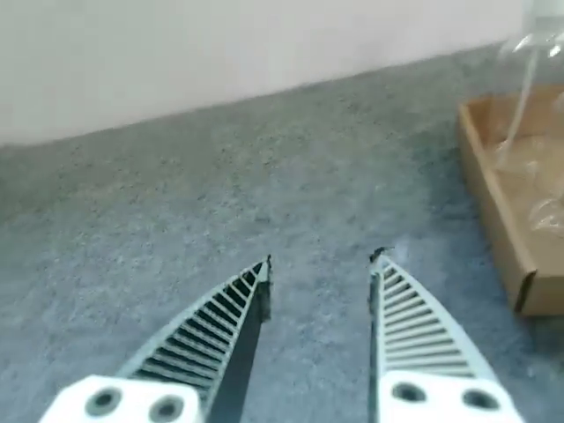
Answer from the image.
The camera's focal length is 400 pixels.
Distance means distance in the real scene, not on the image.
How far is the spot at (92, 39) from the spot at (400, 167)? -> The 3D distance between the spot at (92, 39) and the spot at (400, 167) comes to 336 mm.
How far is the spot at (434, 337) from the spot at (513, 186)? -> The 3D distance between the spot at (434, 337) and the spot at (513, 186) comes to 222 mm.
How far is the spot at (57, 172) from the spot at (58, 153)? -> The 3D distance between the spot at (57, 172) and the spot at (58, 153) comes to 40 mm.
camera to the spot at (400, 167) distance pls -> The spot at (400, 167) has a depth from the camera of 312 mm.
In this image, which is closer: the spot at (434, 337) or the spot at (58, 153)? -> Of the two, the spot at (434, 337) and the spot at (58, 153), the one nearest the camera is the spot at (434, 337).
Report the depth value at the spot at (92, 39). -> Looking through the camera, the spot at (92, 39) is about 411 mm away.
